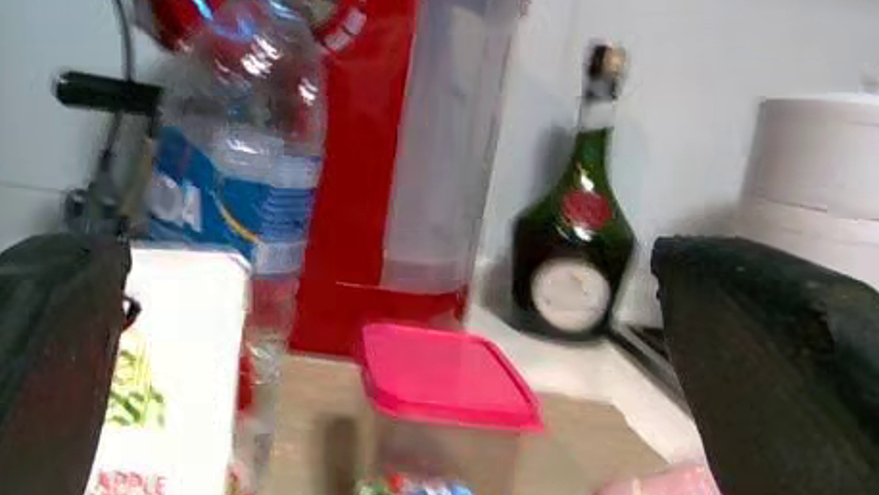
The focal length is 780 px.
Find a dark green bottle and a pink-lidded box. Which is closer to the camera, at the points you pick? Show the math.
Dark green bottle: pixel (572, 244), depth: about 60.2 cm
Pink-lidded box: pixel (453, 413), depth: about 27.2 cm
Depths: 27.2 < 60.2
Answer: pink-lidded box
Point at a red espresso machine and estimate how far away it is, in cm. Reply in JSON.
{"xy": [419, 10], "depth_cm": 48.3}
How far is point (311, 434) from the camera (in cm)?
38.1
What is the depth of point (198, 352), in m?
0.206
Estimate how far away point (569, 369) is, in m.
0.555
